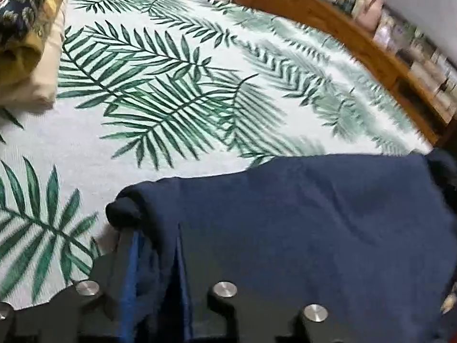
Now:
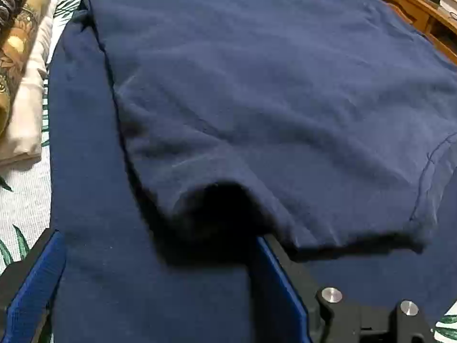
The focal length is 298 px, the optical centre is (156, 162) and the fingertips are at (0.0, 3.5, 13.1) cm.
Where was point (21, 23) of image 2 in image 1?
out of view
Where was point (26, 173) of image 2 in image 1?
[38, 117]
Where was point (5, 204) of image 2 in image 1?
[16, 138]
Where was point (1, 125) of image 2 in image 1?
[31, 68]
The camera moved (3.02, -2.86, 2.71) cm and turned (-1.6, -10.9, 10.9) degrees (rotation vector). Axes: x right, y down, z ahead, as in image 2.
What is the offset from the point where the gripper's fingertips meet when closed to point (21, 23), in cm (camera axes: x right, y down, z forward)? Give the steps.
Match in image 1: out of view, so can't triangulate
Depth: about 17.5 cm
Right of the camera: about -9.4 cm
Down from the camera: about -9.6 cm
From the fingertips = (right, down, depth) - fingertips = (-9.4, -9.6, 17.5) - (0.0, 3.5, 13.1) = (-9.4, -13.1, 4.4) cm
Between the fingers? no
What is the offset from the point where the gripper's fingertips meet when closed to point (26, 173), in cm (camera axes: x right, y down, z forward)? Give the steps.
Match in image 1: (38, 117)
Lens distortion: small
Corrected for the turn = (38, 117) rotated by (1.6, 10.9, -10.9) degrees = (92, 128)
Disparity in x = 92 - 26 = 66 px
Pixels from centre = 92 - 156 = -64 px
Depth = (focal length * move right - pixels from centre * move ahead) / disparity = (298 * 3.02 - (-64) * 2.71) / 66 = (899.96 - (-173.44)) / 66 = 1073.4 / 66 = 16.3 cm
Right of the camera: about -7.6 cm
Down from the camera: about 0.7 cm
From the fingertips = (right, down, depth) - fingertips = (-7.6, 0.7, 16.3) - (0.0, 3.5, 13.1) = (-7.6, -2.8, 3.2) cm
Between the fingers? no
